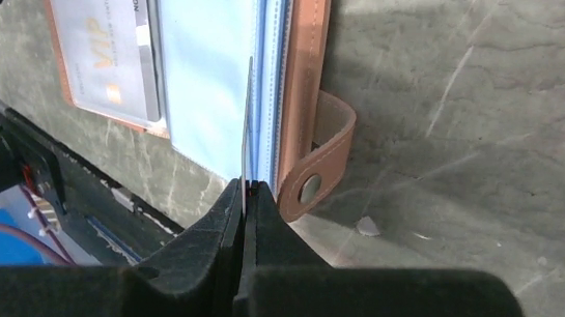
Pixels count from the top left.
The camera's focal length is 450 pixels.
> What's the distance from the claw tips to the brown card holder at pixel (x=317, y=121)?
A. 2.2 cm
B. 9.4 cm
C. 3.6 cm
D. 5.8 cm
C
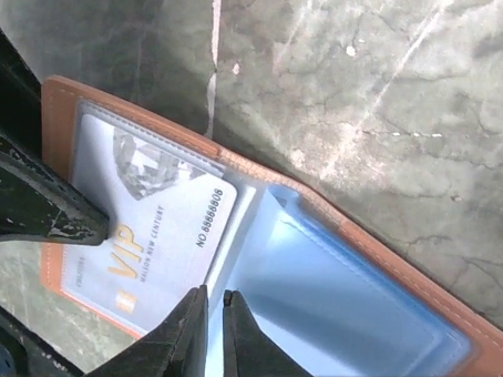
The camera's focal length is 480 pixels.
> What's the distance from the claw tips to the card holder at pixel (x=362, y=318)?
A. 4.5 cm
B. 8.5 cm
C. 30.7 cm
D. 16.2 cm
A
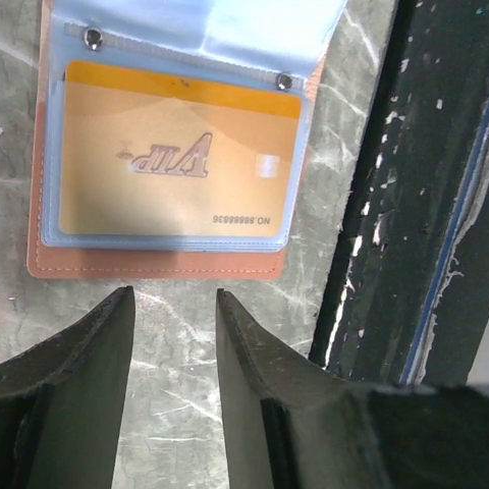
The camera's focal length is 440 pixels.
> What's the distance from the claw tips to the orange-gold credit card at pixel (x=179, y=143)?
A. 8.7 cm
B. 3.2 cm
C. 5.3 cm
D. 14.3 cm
C
